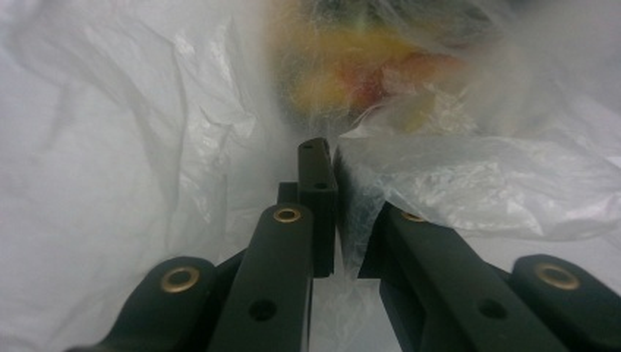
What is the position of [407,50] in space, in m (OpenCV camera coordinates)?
(0.053, -0.068, 0.171)

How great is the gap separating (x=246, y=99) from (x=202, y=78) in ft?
0.081

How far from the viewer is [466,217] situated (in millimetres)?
77

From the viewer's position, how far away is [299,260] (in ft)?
0.198

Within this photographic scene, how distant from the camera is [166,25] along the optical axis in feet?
0.540

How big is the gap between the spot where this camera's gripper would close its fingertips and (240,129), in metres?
0.066

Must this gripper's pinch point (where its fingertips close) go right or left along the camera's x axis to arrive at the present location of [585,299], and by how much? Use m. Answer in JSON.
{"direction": "right", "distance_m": 0.036}

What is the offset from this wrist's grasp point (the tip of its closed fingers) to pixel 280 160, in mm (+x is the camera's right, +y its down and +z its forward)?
(-24, -10, 43)

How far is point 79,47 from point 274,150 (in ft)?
0.388

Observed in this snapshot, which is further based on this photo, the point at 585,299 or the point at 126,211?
the point at 126,211

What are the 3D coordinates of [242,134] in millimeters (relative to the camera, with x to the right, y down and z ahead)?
(-33, -20, 154)

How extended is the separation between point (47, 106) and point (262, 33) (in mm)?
112

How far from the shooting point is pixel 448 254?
0.203 feet

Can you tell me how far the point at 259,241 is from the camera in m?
0.066

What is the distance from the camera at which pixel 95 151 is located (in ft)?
0.490

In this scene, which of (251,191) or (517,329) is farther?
(251,191)

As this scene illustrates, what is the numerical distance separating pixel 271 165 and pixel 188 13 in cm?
9.2

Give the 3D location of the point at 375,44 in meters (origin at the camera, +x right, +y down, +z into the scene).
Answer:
(0.035, -0.070, 0.169)

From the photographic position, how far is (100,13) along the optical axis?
0.174m

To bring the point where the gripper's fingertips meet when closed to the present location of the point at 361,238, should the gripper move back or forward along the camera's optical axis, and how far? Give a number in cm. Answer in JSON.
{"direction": "back", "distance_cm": 2.8}

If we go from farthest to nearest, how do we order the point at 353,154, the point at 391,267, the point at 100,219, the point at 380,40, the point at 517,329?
the point at 380,40 → the point at 100,219 → the point at 353,154 → the point at 391,267 → the point at 517,329

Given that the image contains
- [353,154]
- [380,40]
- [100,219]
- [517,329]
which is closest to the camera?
[517,329]

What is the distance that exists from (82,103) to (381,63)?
0.153 metres

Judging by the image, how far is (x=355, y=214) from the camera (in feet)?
0.281

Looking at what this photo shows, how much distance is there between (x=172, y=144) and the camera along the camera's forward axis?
15.3 centimetres

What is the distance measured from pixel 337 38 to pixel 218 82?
0.214 feet

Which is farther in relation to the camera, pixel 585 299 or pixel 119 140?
pixel 119 140
